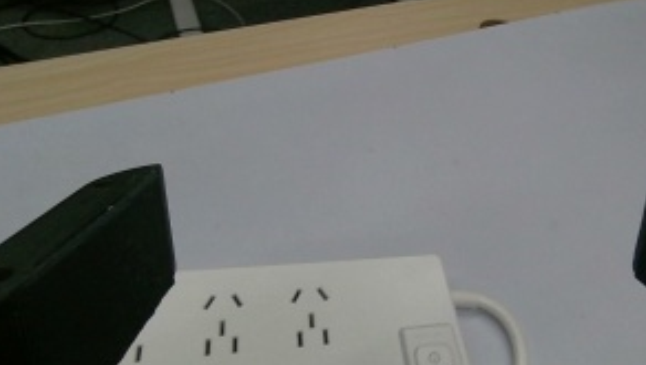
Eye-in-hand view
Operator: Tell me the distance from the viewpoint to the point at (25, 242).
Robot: roughly 69 mm
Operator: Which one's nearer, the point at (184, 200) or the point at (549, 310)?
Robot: the point at (549, 310)
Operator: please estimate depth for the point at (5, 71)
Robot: roughly 418 mm
